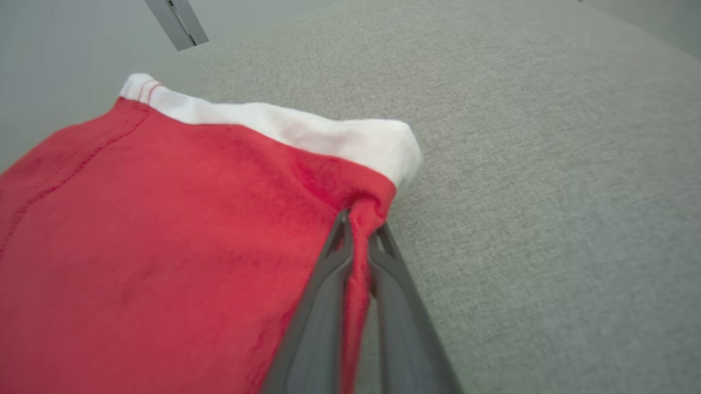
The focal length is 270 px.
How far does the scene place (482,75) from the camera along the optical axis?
184 mm

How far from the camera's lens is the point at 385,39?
0.775ft

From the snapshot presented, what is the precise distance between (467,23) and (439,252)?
0.22m

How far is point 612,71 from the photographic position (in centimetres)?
16.8

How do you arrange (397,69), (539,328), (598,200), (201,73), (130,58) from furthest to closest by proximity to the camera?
(130,58) → (201,73) → (397,69) → (598,200) → (539,328)

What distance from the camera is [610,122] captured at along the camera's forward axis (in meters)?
0.14

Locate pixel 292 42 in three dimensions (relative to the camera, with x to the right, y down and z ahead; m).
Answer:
(-0.055, -0.149, 0.262)

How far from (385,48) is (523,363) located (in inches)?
8.97

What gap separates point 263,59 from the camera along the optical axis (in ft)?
0.81

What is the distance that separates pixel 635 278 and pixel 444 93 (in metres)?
0.14

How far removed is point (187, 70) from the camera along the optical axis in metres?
0.26

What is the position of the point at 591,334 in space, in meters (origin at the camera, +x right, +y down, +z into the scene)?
(0.085, 0.049, 0.091)

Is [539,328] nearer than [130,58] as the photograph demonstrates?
Yes

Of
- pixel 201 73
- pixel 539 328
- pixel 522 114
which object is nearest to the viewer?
pixel 539 328

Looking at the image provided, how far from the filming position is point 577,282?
0.10 metres

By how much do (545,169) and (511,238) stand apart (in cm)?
4.5

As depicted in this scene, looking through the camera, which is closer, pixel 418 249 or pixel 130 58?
pixel 418 249

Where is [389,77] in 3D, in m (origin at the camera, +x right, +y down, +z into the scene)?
(0.029, -0.087, 0.198)

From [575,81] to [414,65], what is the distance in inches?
4.10

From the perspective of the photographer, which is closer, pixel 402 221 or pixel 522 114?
pixel 402 221

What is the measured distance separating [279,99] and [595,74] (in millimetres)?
213

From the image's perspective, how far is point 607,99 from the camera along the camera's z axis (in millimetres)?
152

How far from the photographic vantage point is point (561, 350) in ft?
0.30
